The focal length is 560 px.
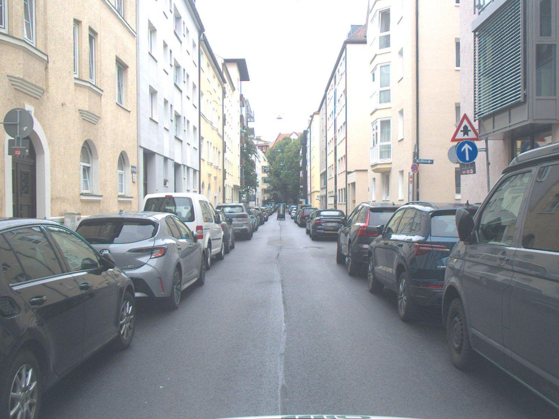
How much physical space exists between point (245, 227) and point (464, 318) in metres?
21.7

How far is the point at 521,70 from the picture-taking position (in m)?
11.6

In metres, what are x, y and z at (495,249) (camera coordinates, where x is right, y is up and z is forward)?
(1.84, -0.32, 4.77)

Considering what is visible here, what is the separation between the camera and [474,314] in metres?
5.12

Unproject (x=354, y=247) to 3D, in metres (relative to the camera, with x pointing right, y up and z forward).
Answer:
(1.64, -0.80, 12.37)

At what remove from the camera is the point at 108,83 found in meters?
19.4

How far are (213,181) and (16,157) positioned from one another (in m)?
36.5

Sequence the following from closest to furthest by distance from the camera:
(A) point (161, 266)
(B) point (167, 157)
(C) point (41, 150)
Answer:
(A) point (161, 266) → (C) point (41, 150) → (B) point (167, 157)

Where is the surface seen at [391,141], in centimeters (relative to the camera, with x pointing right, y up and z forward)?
(589, 338, 2935)

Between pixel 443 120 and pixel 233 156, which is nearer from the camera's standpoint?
pixel 443 120

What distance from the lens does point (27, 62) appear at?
12.8 meters

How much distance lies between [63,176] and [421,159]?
1494cm

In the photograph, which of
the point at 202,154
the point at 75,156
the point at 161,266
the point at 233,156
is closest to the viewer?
the point at 161,266

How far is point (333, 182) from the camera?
198 feet

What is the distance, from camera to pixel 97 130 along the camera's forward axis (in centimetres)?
1819

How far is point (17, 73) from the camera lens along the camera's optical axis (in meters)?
12.3

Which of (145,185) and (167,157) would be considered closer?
(145,185)

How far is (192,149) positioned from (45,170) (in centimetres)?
2315

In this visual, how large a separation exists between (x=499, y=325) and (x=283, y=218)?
67922 mm

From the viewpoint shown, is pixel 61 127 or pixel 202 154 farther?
pixel 202 154

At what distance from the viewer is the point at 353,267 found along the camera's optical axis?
1268cm

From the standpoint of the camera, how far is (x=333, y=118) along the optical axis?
62.3 m

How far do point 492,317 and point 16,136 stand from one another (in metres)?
10.2
